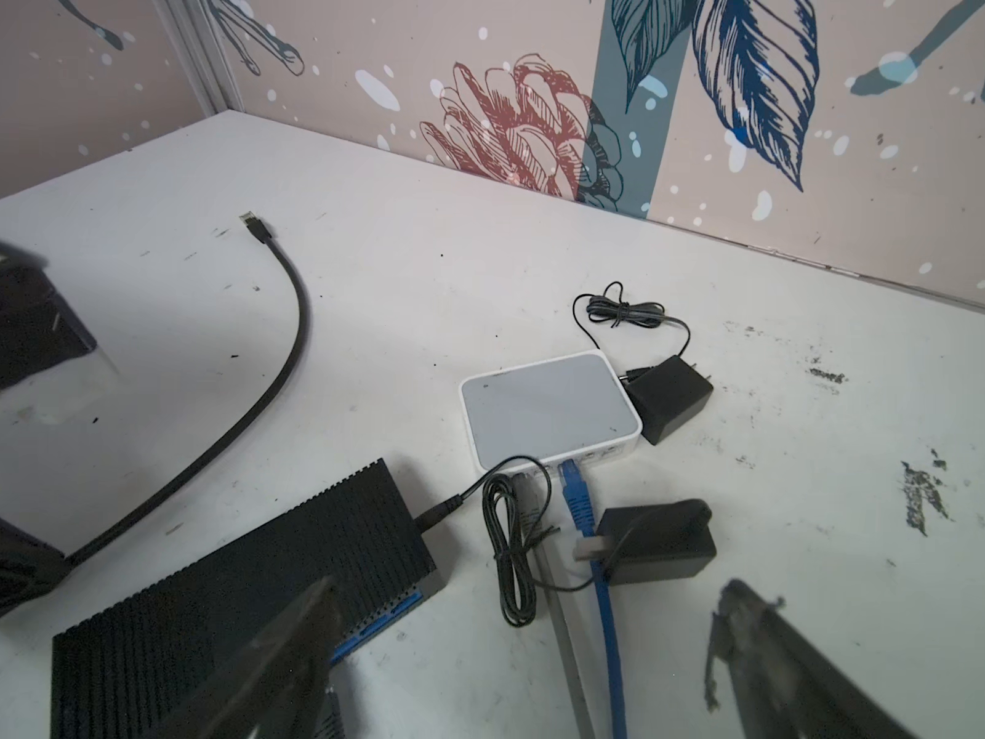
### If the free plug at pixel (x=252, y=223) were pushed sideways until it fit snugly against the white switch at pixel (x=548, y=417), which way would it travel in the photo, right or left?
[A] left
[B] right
[B]

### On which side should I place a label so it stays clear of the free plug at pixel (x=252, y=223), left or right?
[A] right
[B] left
[A]

